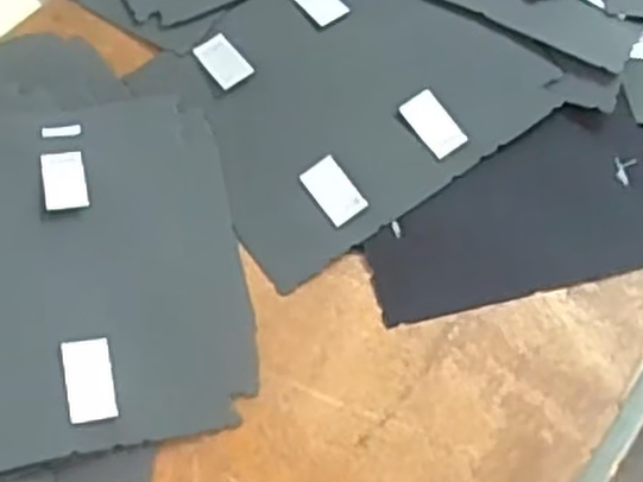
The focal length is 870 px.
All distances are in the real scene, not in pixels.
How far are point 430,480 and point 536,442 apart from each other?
53 millimetres

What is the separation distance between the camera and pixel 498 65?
0.48m

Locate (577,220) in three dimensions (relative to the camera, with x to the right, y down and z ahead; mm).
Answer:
(136, -12, 465)

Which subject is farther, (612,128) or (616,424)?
(612,128)

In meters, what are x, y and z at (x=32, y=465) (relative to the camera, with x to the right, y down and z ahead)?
(-0.126, 0.097, 0.388)

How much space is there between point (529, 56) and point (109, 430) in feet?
0.97

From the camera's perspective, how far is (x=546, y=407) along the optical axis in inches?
16.55

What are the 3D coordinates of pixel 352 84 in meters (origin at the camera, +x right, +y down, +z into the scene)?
(0.017, -0.088, 0.482)

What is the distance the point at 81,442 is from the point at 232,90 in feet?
0.67

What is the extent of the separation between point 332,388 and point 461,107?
0.557ft

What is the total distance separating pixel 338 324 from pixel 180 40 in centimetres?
19.5

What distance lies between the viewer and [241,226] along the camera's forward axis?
17.77 inches

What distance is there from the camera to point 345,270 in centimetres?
44.6

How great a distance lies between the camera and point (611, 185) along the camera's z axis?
47.1cm

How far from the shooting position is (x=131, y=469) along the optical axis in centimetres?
39.7

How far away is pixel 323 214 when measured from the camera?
45.4 cm

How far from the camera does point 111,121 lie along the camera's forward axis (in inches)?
18.54

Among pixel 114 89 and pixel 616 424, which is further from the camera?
pixel 114 89

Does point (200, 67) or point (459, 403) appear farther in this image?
point (200, 67)

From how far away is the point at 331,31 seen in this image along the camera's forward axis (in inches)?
19.55

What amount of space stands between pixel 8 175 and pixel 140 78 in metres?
0.10
